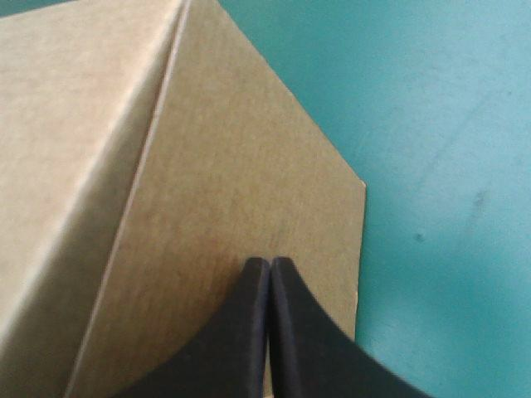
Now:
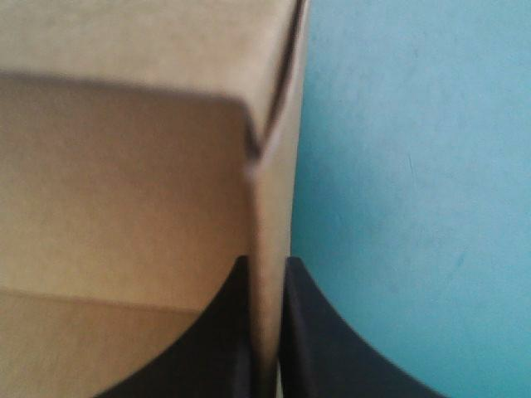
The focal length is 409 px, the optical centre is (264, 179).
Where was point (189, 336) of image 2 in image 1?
on the gripper
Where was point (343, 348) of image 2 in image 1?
on the gripper
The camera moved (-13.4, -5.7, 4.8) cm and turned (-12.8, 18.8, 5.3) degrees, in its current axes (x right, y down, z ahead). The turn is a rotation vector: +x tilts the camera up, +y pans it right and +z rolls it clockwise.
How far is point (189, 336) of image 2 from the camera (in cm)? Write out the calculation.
In image 1: it moves with the camera, so can't triangulate
Estimated depth ~ 7.8 cm
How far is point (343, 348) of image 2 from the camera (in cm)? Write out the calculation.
In image 1: it moves with the camera, so can't triangulate
Estimated depth ~ 7.5 cm
